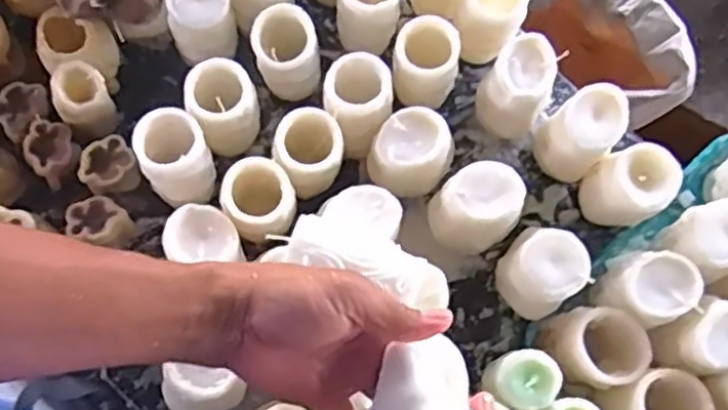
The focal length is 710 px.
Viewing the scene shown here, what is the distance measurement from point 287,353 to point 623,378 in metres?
0.35

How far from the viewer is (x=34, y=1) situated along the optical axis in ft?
2.21

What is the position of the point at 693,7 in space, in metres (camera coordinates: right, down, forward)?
(0.749, -0.448, 1.608)

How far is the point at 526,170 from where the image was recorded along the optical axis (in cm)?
73.9

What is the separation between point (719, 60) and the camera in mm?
1550

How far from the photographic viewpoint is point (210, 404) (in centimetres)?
58.7

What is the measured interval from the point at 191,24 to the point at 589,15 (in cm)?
63.8

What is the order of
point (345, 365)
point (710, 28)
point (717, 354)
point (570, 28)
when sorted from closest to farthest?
1. point (345, 365)
2. point (717, 354)
3. point (570, 28)
4. point (710, 28)

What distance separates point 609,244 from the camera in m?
0.71

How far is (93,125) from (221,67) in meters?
0.14

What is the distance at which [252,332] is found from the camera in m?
0.40

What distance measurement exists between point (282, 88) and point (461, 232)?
22.5cm

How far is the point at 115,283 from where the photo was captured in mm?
383

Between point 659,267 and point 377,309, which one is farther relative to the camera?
point 659,267

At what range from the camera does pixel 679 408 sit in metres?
0.62

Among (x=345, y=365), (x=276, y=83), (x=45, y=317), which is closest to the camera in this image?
(x=45, y=317)

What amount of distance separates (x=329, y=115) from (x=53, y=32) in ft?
0.89

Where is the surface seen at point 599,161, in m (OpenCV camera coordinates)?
(0.220, -0.041, 0.661)

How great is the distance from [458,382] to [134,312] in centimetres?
19.1

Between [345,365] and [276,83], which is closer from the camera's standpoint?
[345,365]

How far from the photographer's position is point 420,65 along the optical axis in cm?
66.6

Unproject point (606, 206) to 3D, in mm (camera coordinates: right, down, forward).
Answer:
(225, 1, 657)
